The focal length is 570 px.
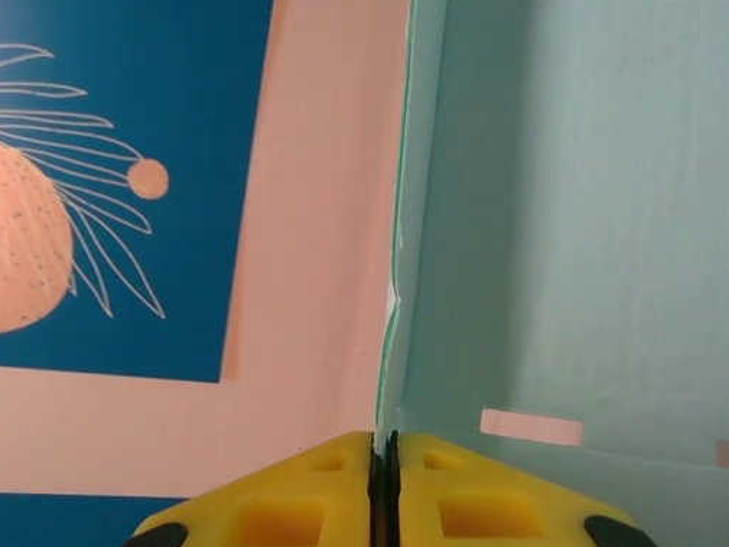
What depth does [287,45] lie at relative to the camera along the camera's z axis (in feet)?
1.71

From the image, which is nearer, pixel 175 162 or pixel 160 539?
pixel 160 539

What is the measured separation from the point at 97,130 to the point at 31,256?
12.8 cm

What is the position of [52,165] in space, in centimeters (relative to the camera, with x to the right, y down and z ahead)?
(-27.7, -9.7, 50.4)

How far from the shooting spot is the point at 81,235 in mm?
520

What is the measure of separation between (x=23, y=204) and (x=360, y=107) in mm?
317

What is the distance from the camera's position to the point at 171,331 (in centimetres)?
55.1

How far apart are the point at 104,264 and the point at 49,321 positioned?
72mm

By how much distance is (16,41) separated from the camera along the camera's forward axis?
48.1 centimetres

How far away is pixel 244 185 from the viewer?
539 mm

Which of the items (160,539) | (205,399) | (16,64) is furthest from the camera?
(205,399)

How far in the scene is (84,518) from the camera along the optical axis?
0.57 meters

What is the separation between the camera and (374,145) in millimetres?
553

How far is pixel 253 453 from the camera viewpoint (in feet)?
1.94

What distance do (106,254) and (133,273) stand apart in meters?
0.03

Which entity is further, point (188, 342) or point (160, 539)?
point (188, 342)

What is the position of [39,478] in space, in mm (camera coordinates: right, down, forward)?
(-311, 196, 554)
